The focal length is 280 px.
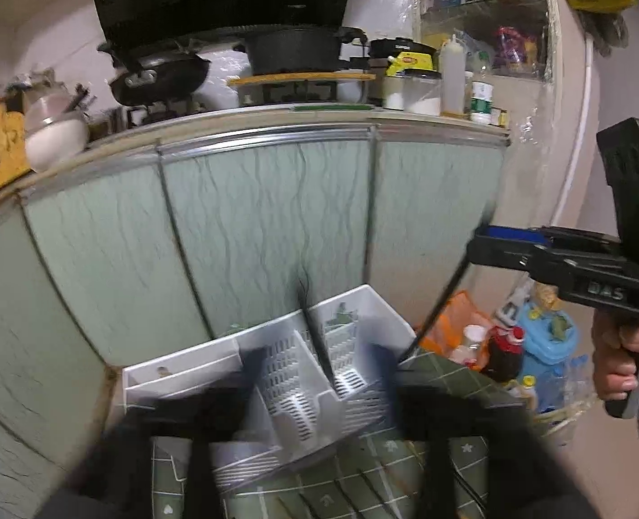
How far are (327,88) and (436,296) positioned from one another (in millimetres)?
763

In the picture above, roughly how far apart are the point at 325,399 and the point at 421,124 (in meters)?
0.59

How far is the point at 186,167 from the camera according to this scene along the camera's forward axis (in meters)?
0.49

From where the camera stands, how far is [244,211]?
57.6 centimetres

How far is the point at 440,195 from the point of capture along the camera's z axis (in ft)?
2.14

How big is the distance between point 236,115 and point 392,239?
1.551 feet

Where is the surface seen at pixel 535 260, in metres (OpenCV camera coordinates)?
(0.127, 0.000, 0.127)

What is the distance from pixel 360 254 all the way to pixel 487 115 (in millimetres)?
554

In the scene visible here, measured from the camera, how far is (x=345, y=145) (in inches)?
21.51

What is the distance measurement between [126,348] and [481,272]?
3.965 ft

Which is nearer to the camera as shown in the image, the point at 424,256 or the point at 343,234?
the point at 343,234

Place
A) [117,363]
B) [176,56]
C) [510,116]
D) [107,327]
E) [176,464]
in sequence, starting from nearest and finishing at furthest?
[176,464] < [176,56] < [510,116] < [107,327] < [117,363]

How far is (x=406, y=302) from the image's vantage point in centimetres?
83.8

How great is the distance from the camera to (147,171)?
1.534ft

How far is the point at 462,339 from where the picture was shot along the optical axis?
721 mm

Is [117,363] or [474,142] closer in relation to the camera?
[474,142]

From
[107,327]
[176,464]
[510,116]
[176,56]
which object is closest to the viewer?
[176,464]

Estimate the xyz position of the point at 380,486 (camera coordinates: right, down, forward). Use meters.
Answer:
(0.072, 0.266, 0.239)

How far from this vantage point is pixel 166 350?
73.8cm

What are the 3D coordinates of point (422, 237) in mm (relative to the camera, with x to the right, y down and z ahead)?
(279, -59, 712)

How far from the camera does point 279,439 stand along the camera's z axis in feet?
0.64

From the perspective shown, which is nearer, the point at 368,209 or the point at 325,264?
the point at 368,209

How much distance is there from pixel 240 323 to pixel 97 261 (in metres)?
0.43
